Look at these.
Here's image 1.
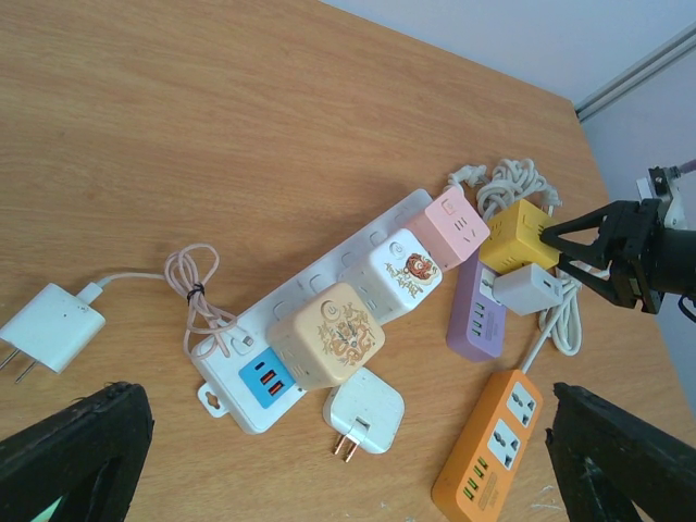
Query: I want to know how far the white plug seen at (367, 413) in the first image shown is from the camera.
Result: 14.0 inches
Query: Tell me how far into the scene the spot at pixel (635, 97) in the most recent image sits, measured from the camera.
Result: 30.4 inches
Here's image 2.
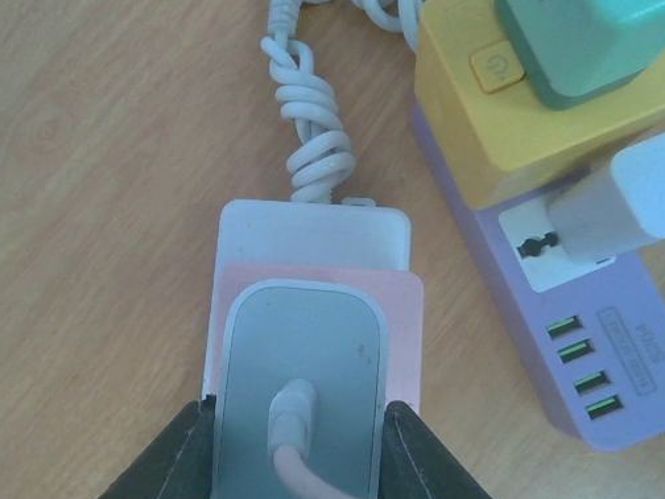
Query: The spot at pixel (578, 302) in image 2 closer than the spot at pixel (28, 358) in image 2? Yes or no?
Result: yes
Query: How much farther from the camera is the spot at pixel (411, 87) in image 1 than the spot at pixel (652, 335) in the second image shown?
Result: 15.2 inches
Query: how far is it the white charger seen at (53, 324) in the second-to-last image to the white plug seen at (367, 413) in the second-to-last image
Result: 9.4 inches
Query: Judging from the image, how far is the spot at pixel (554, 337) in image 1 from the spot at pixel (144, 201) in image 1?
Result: 18.8 inches
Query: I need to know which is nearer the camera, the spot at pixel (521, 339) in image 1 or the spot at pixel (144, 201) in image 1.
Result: the spot at pixel (144, 201) in image 1
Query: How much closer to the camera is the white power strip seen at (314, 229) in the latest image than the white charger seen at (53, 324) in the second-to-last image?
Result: 2.2 inches
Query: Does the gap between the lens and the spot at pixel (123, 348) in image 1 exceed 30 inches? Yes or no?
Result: no
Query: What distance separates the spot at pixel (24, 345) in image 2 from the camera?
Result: 9.4 inches
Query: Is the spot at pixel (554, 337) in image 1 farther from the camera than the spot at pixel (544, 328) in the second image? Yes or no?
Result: yes
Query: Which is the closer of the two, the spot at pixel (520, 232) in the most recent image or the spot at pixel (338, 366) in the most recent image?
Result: the spot at pixel (338, 366) in the most recent image
